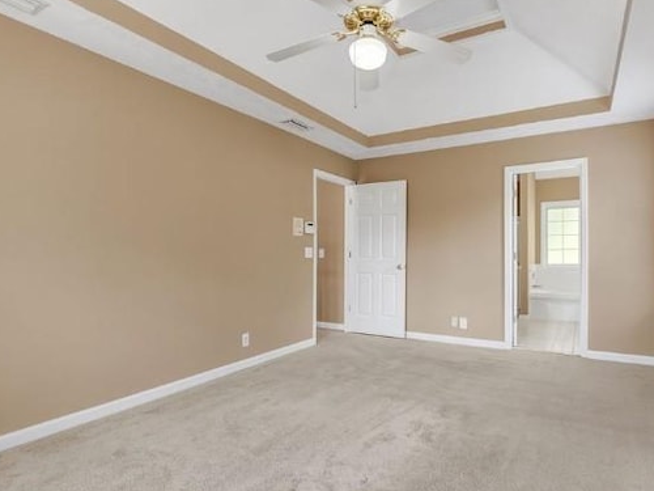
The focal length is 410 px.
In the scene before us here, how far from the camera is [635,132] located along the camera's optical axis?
4130 millimetres

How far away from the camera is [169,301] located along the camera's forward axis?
11.4ft

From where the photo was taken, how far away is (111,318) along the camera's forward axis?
3.08 m

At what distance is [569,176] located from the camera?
8.28m

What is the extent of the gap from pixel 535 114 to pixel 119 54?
3.91 metres

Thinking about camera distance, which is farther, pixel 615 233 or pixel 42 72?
pixel 615 233

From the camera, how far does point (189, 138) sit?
3.64m

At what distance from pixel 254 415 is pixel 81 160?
2135mm

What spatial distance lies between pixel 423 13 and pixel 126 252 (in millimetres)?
3055

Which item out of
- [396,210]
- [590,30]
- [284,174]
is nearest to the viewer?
[590,30]

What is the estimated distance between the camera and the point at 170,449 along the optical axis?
2509 millimetres

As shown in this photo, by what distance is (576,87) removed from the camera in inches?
152

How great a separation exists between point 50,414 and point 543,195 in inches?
357

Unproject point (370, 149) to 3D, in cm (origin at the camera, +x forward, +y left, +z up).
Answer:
(553, -60, 129)

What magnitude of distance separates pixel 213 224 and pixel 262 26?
1714 mm

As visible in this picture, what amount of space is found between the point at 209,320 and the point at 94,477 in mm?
1693

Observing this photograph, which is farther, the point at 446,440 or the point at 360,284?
the point at 360,284

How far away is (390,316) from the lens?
5.58m

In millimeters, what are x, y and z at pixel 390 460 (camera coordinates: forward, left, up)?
(2312, -362, -1215)

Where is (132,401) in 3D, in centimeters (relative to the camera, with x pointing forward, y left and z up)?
(319, 145, -117)

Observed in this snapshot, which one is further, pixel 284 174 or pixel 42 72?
pixel 284 174

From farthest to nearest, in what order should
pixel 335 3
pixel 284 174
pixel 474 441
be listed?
pixel 284 174 → pixel 474 441 → pixel 335 3

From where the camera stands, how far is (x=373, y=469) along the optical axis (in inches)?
87.4
